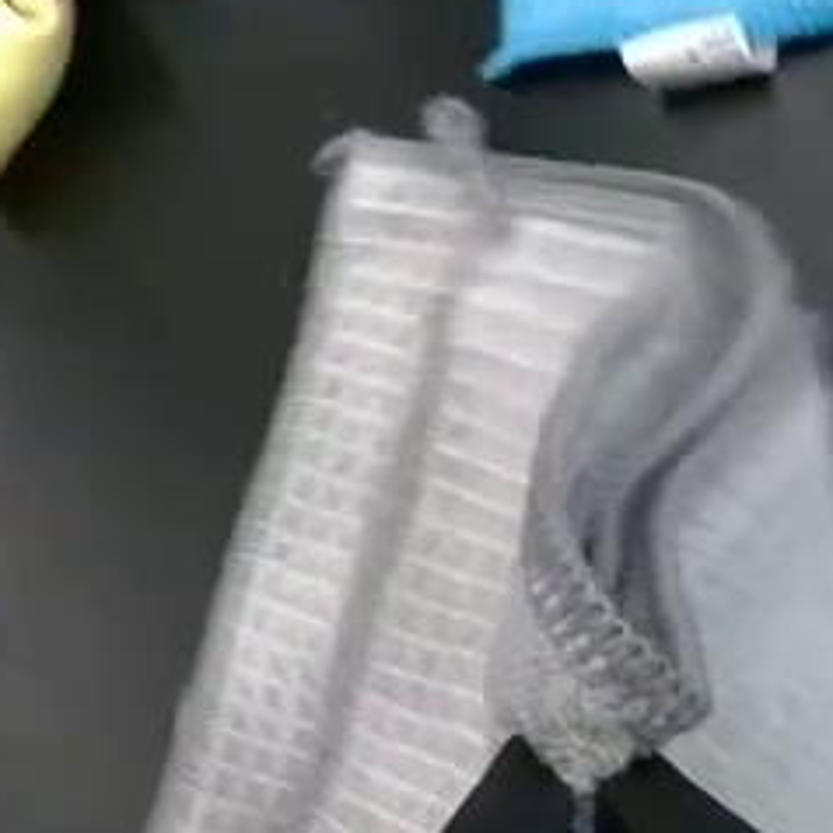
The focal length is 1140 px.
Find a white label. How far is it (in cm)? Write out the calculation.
Location: (701, 54)
Edges: (629, 65), (760, 42)
Apparent size = √((760 - 629)² + (65 - 42)²) = 133 px
True size ≈ 2.3 cm
Depth = focal length · true size / apparent size = 1140 · 2.3 / 133 = 19.7 cm
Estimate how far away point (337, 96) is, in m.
0.245
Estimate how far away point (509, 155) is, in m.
0.226
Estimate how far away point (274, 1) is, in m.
0.252
